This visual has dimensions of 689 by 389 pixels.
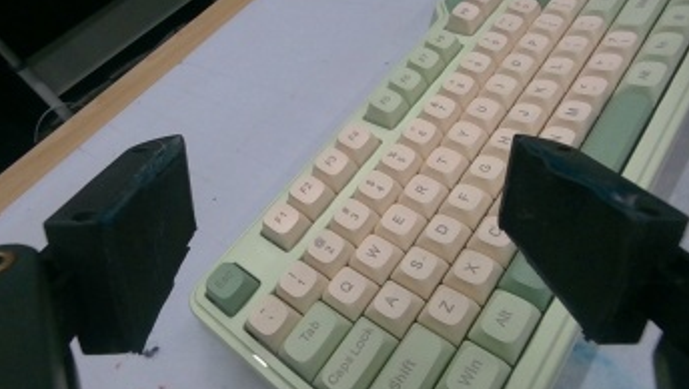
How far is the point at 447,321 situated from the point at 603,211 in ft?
0.309

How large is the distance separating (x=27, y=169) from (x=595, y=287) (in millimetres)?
454

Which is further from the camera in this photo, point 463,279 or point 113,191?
point 463,279

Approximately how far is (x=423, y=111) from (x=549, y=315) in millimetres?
113

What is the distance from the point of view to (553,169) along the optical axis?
89 millimetres

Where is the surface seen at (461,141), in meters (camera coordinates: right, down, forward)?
(0.056, -0.025, 0.210)

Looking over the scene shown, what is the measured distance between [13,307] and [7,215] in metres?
0.344

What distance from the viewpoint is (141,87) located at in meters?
0.425

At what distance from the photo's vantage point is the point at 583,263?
8.3cm

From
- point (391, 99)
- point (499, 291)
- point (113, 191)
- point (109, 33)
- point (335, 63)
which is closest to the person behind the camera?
point (113, 191)

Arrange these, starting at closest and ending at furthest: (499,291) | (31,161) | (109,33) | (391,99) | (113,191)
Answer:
(113,191)
(499,291)
(391,99)
(31,161)
(109,33)

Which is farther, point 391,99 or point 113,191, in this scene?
point 391,99

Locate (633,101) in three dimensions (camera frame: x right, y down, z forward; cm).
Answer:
(13.2, -4.3, 20.2)

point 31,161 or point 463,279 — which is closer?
point 463,279

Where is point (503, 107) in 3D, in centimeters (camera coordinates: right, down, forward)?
(8.0, -4.4, 22.2)

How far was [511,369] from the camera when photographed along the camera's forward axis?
15.5 centimetres

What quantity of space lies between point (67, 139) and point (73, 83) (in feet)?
4.298

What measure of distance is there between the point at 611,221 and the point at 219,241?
216mm

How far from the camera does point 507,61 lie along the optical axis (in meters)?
0.235

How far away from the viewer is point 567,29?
247 mm

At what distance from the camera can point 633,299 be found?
0.076 m

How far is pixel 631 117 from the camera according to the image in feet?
0.648

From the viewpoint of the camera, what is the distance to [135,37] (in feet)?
5.171
